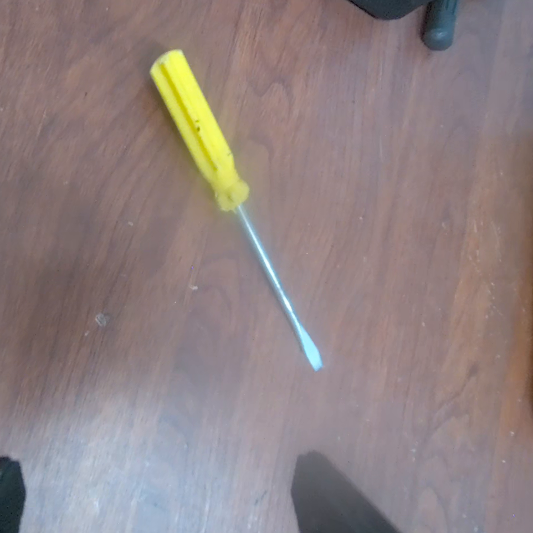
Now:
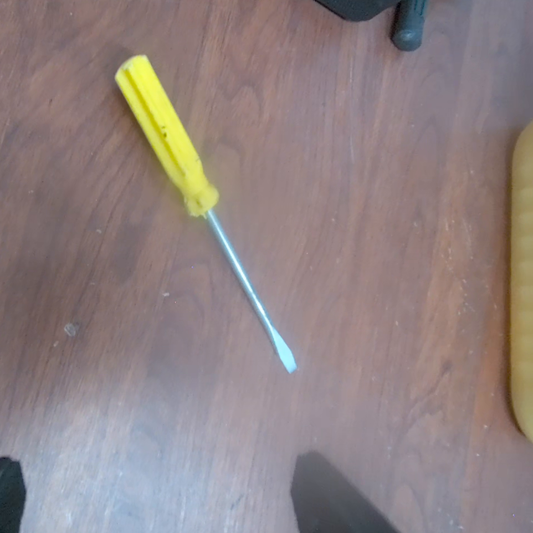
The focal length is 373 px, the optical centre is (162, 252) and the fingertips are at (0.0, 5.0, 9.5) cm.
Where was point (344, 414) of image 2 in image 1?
[369, 414]
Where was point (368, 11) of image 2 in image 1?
[400, 10]
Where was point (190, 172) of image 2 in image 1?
[222, 166]
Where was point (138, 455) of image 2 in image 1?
[165, 447]
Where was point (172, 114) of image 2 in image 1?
[205, 109]
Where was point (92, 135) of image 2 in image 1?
[125, 128]
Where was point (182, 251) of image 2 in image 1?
[211, 245]
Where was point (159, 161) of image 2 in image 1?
[191, 155]
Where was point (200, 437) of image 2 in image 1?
[226, 431]
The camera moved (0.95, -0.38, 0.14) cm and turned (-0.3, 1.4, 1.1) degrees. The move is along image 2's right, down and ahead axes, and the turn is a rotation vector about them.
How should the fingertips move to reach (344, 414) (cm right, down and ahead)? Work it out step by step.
Match in image 1: (369, 414)
Lens distortion: small
With the camera's turn undone = (369, 414) rotated by (0.3, -1.4, -1.1) degrees = (360, 406)
Shift in x = 360 − 344 = 16 px
Pixels from centre = 360 − 162 = 198 px
Depth = (focal length × move right − pixels from centre × move ahead) / shift = (373 × 0.95 − 198 × 0.14) / 16 = (354.35 − 27.72) / 16 = 326.63 / 16 = 20.4 cm
Right of the camera ≈ 10.0 cm
Down from the camera ≈ 8.3 cm
Offset = (right, down, depth) − fingertips = (10.0, 8.3, 20.4) − (0.0, 5.0, 9.5) = (10.0, 3.3, 10.9) cm
Between the fingers? no
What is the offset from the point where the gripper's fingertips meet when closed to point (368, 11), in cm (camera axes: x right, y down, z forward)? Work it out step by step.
Match in image 1: (400, 10)
Lens distortion: small
With the camera's turn undone = (400, 10) rotated by (0.3, -1.4, -1.1) degrees = (384, 6)
Shift in x = 384 − 368 = 16 px
Pixels from centre = 384 − 162 = 222 px
Depth = (focal length × move right − pixels from centre × move ahead) / shift = (373 × 0.95 − 222 × 0.14) / 16 = (354.35 − 31.08) / 16 = 323.27 / 16 = 20.2 cm
Right of the camera ≈ 11.2 cm
Down from the camera ≈ -12.3 cm
Offset = (right, down, depth) − fingertips = (11.2, -12.3, 20.2) − (0.0, 5.0, 9.5) = (11.2, -17.3, 10.7) cm
Between the fingers? no
